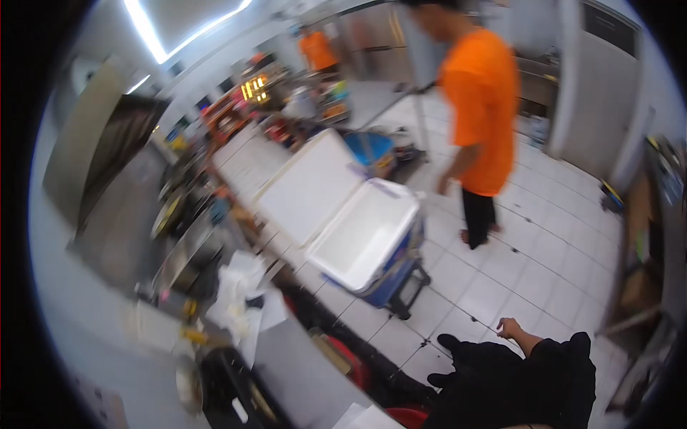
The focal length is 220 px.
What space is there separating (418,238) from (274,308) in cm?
65.4

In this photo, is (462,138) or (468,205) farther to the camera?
(468,205)

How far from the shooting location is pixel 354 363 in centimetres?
79.4

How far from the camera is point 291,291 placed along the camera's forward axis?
1539 mm

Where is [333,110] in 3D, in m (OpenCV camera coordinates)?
(-0.236, -0.761, 1.491)

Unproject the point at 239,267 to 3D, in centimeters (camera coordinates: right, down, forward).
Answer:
(-58.2, 25.2, 87.3)

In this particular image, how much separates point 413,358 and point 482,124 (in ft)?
4.32

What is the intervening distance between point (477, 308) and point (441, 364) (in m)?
0.42

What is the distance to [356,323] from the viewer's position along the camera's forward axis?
1.42m

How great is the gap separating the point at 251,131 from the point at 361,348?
4.47 meters

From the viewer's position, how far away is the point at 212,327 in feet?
2.47

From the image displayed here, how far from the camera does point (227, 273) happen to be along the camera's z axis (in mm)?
845

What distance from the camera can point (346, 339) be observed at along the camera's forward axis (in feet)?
3.93

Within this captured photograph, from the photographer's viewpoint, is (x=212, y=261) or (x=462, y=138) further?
(x=212, y=261)

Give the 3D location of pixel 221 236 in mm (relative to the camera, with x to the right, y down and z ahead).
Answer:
(-866, 142, 1114)

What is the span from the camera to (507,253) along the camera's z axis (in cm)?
127.8

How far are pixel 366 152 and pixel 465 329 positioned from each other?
1.37 metres

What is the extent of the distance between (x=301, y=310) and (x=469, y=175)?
134.4 centimetres

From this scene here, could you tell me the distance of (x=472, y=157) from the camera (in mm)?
704

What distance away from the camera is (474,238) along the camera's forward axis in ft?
4.20
